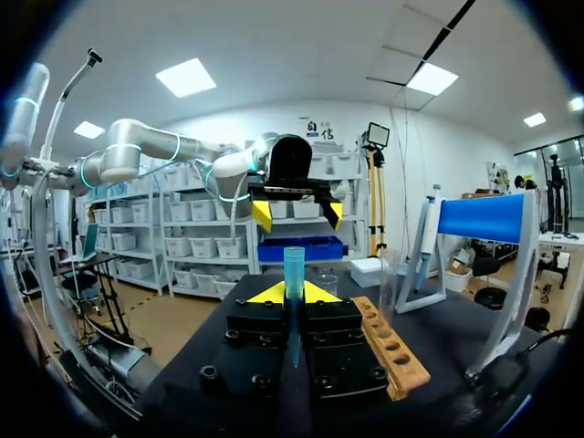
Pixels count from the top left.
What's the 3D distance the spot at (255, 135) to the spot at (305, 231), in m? Approx. 1.46 m
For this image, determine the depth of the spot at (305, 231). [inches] Approx. 96 in
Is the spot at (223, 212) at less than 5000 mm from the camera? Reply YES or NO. YES
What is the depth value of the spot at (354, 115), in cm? Approx. 244 cm
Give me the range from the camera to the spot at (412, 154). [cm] Approx. 243 cm
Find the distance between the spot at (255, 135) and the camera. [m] Approx. 2.46 m
